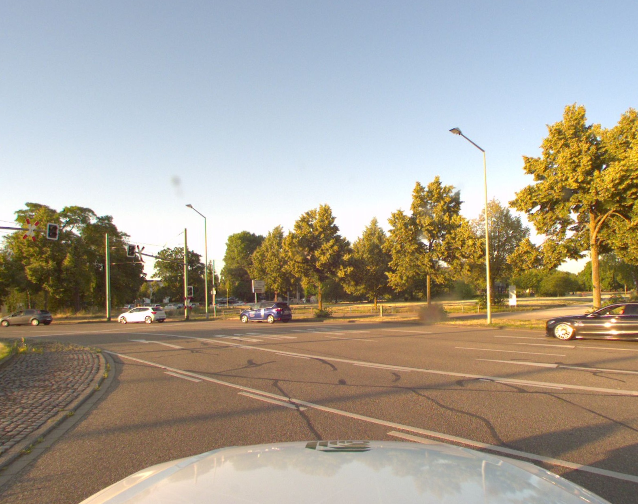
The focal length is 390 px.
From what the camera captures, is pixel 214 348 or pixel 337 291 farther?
pixel 337 291

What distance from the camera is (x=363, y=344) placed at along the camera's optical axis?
13.3 meters

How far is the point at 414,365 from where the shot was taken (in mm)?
8903

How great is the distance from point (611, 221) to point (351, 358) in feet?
52.2

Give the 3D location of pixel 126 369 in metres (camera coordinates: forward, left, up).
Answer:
(8.89, 4.39, -2.67)

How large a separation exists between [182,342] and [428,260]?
1524 cm

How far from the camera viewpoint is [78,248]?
138 ft

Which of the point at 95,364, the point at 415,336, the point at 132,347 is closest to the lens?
the point at 95,364

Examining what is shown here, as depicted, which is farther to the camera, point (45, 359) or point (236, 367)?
point (45, 359)

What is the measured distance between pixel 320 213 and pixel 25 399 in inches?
1113

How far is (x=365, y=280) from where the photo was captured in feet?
123

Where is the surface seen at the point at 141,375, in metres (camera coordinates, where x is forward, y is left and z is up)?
(8.01, 3.65, -2.53)

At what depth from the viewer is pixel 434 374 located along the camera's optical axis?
7.76 meters

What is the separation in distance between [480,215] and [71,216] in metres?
44.7

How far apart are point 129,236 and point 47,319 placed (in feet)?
92.7

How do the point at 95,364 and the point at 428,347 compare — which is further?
the point at 428,347

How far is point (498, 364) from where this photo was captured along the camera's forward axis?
870 centimetres

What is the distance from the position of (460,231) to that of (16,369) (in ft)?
72.8

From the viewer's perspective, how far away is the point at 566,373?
750 centimetres

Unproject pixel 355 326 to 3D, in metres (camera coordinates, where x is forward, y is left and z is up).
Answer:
(22.89, -2.17, -4.38)

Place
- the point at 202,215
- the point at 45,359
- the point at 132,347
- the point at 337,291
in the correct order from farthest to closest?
the point at 337,291 > the point at 202,215 > the point at 132,347 > the point at 45,359

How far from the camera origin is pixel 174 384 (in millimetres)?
7113

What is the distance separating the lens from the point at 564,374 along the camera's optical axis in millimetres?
7425
